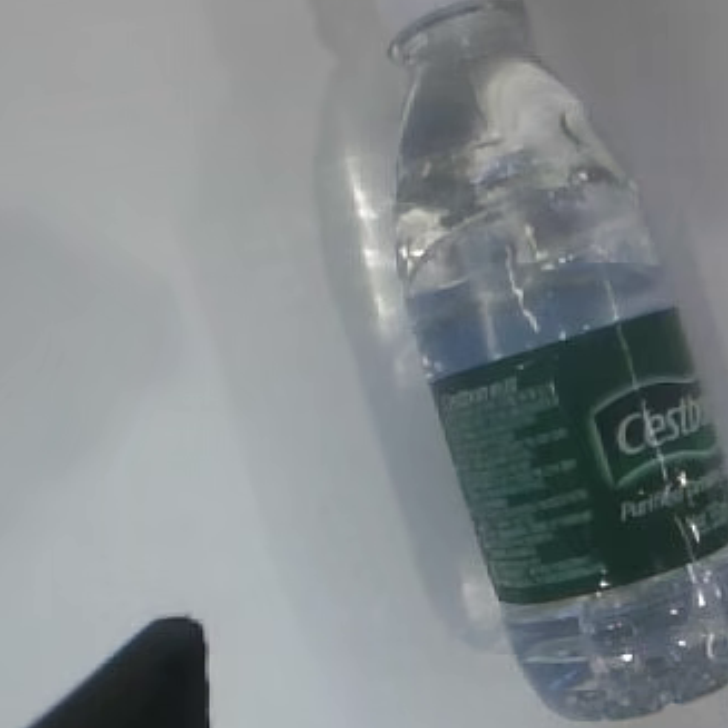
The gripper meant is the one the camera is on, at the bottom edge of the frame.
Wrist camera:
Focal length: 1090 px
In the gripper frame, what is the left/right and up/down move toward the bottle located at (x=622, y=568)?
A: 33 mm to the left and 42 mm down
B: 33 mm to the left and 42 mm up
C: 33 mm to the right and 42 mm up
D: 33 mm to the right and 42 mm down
D
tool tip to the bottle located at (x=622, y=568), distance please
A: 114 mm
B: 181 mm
A
